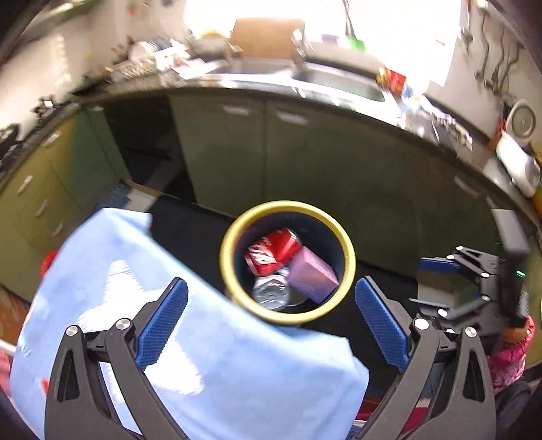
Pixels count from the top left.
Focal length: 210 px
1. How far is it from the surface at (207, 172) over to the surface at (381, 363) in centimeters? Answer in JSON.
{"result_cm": 124.4}
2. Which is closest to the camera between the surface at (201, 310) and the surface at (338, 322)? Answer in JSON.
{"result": "surface at (201, 310)"}
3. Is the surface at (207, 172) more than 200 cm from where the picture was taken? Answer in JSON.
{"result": false}
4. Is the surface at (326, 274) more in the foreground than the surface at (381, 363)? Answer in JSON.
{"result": true}
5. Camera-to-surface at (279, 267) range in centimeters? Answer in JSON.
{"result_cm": 40.7}
